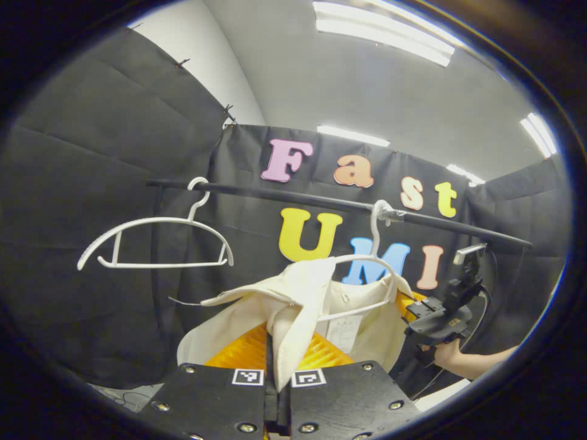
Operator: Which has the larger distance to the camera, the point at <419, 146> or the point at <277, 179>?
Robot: The point at <419, 146>
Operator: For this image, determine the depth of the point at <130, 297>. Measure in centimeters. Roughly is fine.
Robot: 57 centimetres
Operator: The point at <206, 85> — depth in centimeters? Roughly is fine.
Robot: 118 centimetres
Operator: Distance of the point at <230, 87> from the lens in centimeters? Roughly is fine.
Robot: 155 centimetres
